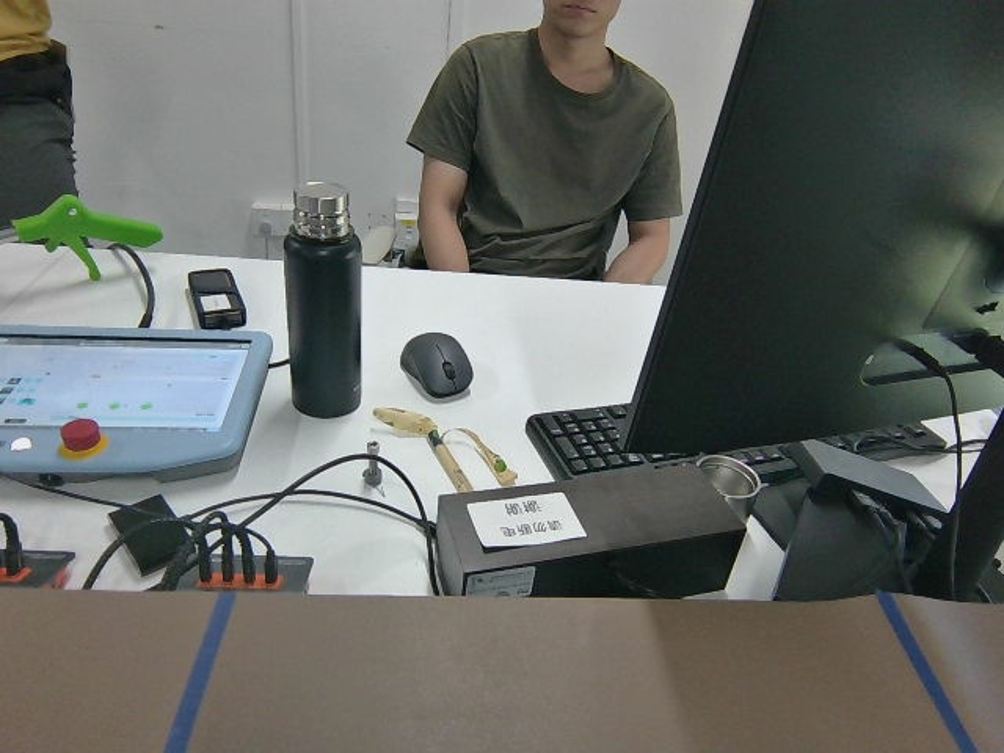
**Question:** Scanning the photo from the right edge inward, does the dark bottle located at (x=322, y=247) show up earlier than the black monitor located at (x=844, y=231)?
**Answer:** no

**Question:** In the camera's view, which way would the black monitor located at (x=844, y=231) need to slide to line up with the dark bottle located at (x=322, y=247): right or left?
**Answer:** left

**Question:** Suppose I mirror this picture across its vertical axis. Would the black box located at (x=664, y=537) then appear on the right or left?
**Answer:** left

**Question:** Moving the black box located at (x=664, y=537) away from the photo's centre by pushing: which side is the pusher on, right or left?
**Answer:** left

